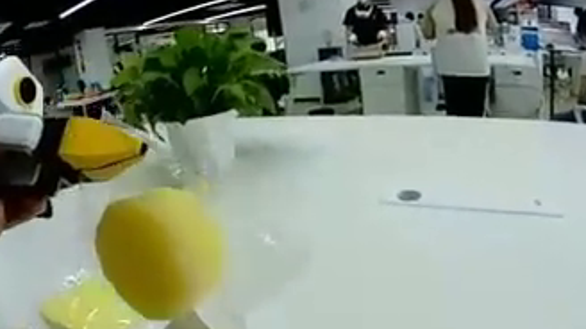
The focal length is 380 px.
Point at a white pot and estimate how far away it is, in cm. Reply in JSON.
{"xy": [199, 142], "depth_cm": 78.2}
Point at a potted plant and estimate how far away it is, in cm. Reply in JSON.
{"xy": [192, 84], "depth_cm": 67.9}
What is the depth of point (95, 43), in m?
5.852
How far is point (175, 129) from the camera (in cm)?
76.9
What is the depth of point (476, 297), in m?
0.323
